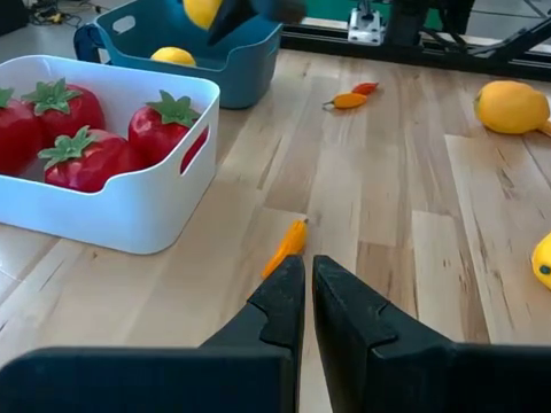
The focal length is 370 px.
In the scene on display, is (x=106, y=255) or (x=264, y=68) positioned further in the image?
(x=264, y=68)

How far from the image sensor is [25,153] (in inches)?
10.79

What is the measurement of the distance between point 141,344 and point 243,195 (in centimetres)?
15.1

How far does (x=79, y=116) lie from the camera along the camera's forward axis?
0.31 metres

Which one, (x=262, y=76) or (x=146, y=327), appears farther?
(x=262, y=76)

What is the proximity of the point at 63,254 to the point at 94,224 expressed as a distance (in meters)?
0.04

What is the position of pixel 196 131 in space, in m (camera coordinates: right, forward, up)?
(-0.055, 0.263, 0.053)

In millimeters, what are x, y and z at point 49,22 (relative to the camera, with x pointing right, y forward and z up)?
(-1992, 3269, 1628)

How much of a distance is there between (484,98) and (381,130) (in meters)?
0.12

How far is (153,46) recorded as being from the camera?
0.51 m

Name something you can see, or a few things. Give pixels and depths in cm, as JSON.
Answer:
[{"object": "white basket", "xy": [125, 218], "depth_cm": 24.2}, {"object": "tomatoes", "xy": [57, 126], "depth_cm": 30.1}]

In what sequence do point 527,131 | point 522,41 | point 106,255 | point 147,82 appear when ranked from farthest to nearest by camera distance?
point 522,41 > point 527,131 > point 147,82 > point 106,255

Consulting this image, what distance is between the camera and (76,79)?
329 millimetres

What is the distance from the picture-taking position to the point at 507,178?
1.197 feet

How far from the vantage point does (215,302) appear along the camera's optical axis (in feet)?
0.81

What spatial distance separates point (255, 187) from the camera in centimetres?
33.8

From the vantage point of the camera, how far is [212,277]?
26.2 centimetres

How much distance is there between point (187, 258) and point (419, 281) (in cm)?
16.9
